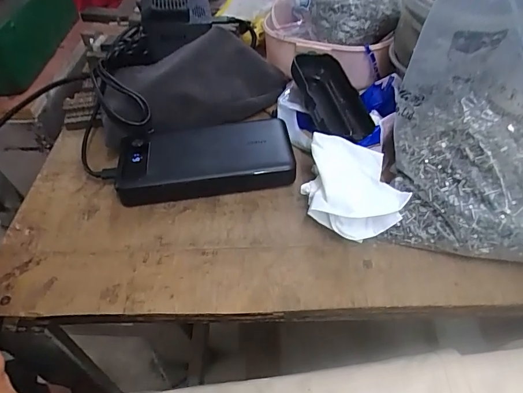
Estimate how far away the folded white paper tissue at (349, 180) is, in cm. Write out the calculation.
Edges: (304, 183), (401, 219)
Physical size ≈ 8.4 cm
Apparent size = √((401 - 304)² + (219 - 183)²) = 103 px
Focal length ≈ 400 px
Distance from the camera = focal length · physical size / apparent size = 400 · 8.4 / 103 = 32.6 cm
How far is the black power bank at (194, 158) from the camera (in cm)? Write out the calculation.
Edges: (115, 177), (293, 152)
Physical size ≈ 16.4 cm
Apparent size = √((293 - 115)² + (177 - 152)²) = 180 px
Distance from the camera = focal length · physical size / apparent size = 400 · 16.4 / 180 = 36.4 cm
